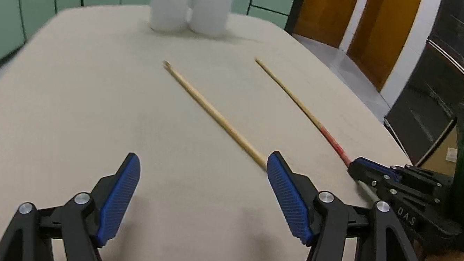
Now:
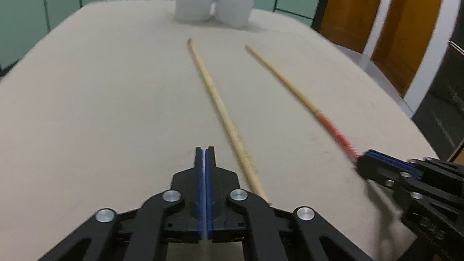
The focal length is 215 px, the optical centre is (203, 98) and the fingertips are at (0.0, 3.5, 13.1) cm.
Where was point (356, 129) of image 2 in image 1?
[344, 137]
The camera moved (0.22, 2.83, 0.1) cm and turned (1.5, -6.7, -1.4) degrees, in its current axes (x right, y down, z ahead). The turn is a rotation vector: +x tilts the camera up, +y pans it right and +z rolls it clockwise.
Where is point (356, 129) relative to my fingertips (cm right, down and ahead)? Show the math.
Same point in image 1: (344, 137)
Lens distortion: too large to triangulate
Estimated depth ≈ 18.6 cm
Right of the camera ≈ 16.5 cm
Down from the camera ≈ 3.3 cm
From the fingertips = (right, down, depth) − fingertips = (16.5, 3.3, 18.6) − (0.0, 3.5, 13.1) = (16.5, -0.2, 5.5) cm
Between the fingers? no
